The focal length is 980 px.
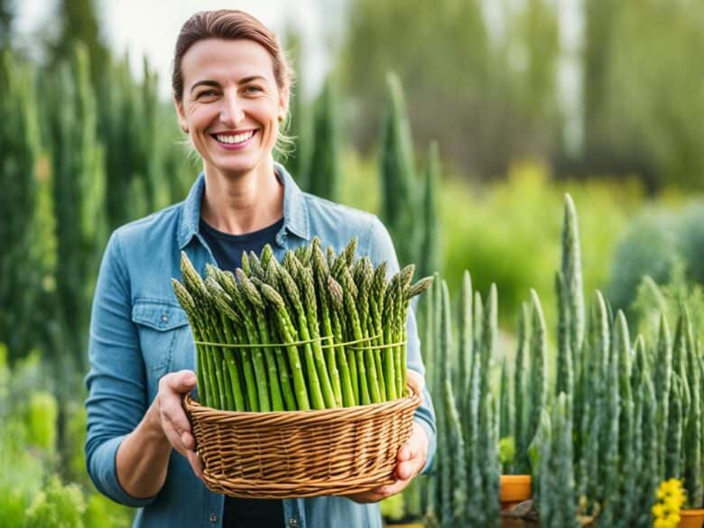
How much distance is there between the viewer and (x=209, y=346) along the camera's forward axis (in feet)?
6.60

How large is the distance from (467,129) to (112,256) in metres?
27.1

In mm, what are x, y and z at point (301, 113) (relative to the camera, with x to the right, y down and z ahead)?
(-346, -1040, 6782)

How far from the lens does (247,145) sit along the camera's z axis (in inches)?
85.7

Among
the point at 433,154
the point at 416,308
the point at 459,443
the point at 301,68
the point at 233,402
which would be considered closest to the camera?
the point at 233,402

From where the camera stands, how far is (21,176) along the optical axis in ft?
20.5

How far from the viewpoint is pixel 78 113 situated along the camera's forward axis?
6139mm

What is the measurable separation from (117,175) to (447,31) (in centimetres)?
2118

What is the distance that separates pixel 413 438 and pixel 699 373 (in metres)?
1.55

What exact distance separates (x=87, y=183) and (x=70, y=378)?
125cm

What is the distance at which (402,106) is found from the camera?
20.7 feet

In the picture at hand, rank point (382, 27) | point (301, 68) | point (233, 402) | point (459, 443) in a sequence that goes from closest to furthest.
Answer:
point (233, 402), point (459, 443), point (301, 68), point (382, 27)

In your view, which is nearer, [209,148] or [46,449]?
[209,148]

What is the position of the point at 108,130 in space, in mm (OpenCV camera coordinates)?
(-1576, -866, 6338)

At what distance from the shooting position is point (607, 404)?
328 cm

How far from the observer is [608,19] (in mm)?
26181

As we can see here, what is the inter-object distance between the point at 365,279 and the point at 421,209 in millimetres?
4312

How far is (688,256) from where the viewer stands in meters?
12.5

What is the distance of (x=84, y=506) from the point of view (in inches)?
141

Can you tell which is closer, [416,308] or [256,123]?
[256,123]

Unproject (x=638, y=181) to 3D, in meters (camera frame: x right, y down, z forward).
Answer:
(7.47, -2.14, 25.87)

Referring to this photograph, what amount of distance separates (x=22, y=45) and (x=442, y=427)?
2059 centimetres

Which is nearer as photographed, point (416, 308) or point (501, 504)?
point (501, 504)
